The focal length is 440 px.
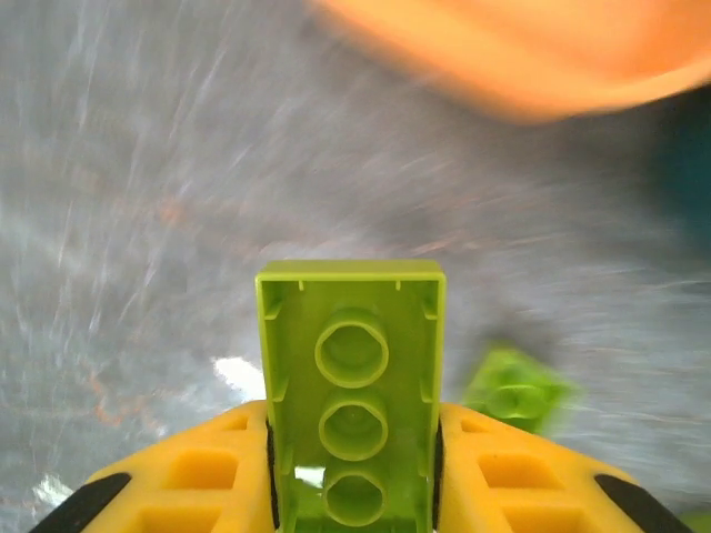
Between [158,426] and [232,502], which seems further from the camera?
[158,426]

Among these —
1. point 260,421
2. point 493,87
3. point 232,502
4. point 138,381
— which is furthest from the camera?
point 138,381

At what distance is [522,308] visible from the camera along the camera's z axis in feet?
0.600

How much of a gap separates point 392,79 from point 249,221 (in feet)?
0.281

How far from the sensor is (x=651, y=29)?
165 mm

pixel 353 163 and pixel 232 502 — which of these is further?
pixel 353 163

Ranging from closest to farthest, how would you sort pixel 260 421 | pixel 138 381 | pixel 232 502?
pixel 232 502
pixel 260 421
pixel 138 381

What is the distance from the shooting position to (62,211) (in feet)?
0.645

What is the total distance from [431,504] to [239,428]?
3.8cm

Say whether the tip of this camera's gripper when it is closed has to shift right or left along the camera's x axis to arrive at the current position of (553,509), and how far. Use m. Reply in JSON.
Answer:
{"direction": "right", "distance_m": 0.025}

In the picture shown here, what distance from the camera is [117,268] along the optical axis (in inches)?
7.73

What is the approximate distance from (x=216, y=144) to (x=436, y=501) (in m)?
0.165

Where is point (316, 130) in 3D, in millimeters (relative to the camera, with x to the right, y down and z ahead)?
(-19, -56, 185)

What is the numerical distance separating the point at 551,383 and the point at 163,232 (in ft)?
0.568

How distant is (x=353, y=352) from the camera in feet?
0.242

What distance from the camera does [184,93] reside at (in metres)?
0.188

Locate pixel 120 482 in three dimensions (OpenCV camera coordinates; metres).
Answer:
(-0.034, 0.031, 0.061)

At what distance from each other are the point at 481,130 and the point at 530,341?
0.091 metres

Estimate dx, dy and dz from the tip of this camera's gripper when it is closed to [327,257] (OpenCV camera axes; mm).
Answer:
(-15, -38, 95)

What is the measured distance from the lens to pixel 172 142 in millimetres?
190

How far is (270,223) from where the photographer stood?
189 millimetres

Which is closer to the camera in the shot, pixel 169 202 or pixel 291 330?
pixel 291 330

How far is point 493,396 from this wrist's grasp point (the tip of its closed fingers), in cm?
9.0

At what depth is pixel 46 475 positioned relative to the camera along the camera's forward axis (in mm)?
207

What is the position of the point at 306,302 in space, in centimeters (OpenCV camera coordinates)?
(-0.9, 0.7, 7.2)

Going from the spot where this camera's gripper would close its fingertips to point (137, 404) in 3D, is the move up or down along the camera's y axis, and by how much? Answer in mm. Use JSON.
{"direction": "down", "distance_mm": 31}

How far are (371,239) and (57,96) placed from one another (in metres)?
0.155
